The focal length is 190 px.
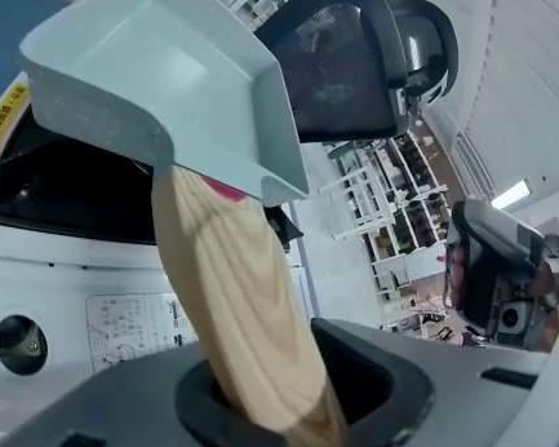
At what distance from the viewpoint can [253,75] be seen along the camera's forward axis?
0.641 feet

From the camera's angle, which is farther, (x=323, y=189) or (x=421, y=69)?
(x=323, y=189)

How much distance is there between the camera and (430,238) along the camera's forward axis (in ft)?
10.219

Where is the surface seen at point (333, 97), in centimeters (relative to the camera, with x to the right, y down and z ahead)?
(13.5, -32.2, 43.4)

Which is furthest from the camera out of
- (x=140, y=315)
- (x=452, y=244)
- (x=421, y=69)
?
(x=421, y=69)

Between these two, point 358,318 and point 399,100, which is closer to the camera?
point 399,100

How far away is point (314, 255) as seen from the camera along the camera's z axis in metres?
2.140

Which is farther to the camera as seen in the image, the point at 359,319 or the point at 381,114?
the point at 359,319

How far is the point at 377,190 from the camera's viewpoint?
232.3 cm

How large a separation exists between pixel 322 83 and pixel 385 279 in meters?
3.793

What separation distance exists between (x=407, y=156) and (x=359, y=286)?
112.55 inches

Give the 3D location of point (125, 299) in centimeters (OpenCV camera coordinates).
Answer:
(-7.4, 3.6, 7.9)

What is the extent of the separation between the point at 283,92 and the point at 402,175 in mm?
4277

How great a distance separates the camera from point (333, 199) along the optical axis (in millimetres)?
3186

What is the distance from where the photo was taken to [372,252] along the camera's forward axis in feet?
11.967

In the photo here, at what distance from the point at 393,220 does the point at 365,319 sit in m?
1.584

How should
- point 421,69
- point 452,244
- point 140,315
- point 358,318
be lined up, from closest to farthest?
point 140,315, point 452,244, point 421,69, point 358,318

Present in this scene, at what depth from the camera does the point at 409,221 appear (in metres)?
3.343

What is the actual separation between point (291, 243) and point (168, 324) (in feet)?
0.471

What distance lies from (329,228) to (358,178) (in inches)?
32.67

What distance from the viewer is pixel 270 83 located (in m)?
0.189

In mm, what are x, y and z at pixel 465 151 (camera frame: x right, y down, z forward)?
(3520, -1370, 2670)

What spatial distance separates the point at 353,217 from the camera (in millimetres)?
3694
